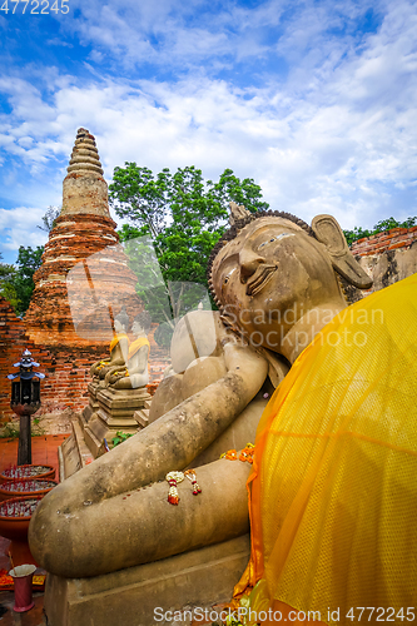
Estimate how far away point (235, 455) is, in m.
1.958
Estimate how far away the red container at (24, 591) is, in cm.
195.2
